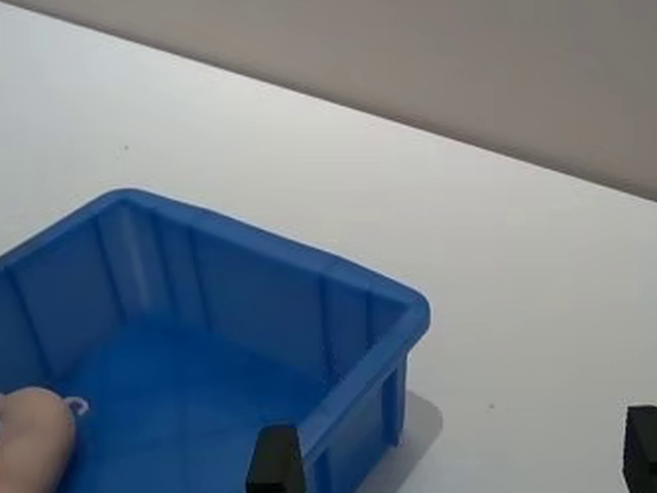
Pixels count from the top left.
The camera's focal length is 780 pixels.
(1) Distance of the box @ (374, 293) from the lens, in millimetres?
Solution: 323 millimetres
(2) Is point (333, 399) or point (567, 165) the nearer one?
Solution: point (333, 399)
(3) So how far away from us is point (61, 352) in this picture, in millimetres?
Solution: 383 millimetres
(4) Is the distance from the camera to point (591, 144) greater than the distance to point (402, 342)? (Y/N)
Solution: Y
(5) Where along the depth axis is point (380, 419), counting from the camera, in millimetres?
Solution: 323 millimetres
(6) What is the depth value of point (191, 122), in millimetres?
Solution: 612 millimetres
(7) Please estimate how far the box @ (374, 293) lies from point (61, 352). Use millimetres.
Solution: 158 millimetres
